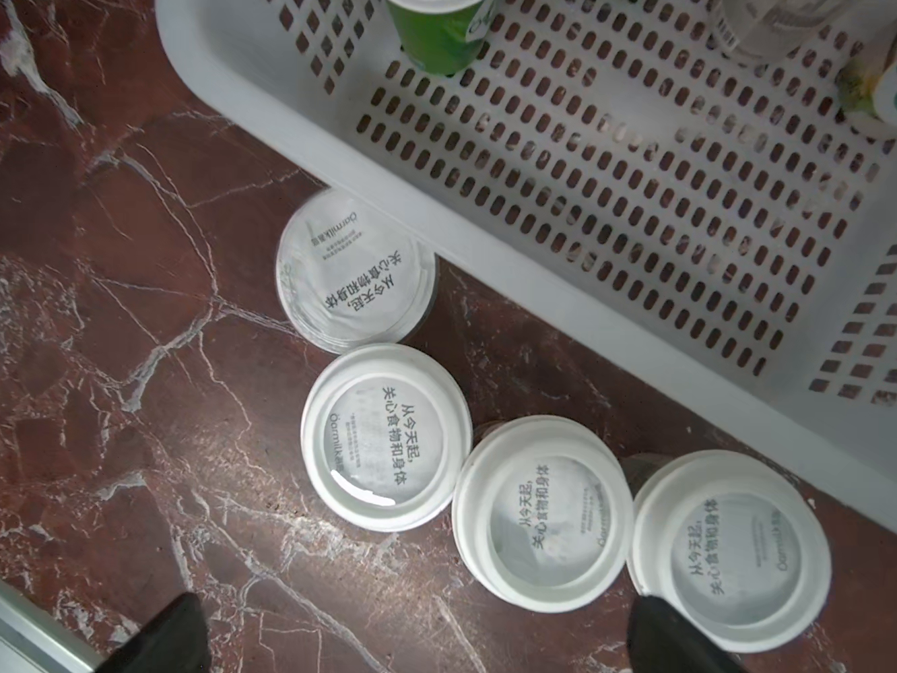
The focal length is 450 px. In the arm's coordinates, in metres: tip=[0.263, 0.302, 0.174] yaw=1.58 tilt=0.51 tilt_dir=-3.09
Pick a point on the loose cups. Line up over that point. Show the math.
Loose cups: pixel (384, 438)
Where the gripper would land: (423, 511)
Offset right in the picture: about -0.017 m
Offset up in the picture: about 0.025 m
Picture right, in the arm's axes = (cos(yaw), sin(yaw)) = (cos(1.58), sin(1.58)) = (-0.009, 1.000)
Picture up, in the arm's axes = (-sin(yaw), cos(yaw)) = (-1.000, -0.009)
Move = offset right * picture right + offset up * picture up = -0.017 * (-0.009, 1.000) + 0.025 * (-1.000, -0.009) = (-0.025, -0.017) m
Target = tip + move = (0.263, 0.302) + (-0.025, -0.017) = (0.238, 0.285) m
Distance to move = sqrt((-0.025)^2 + (-0.017)^2) = 0.030 m
Lined up already (within 0.02 m)? 0.030 >= 0.02, so no
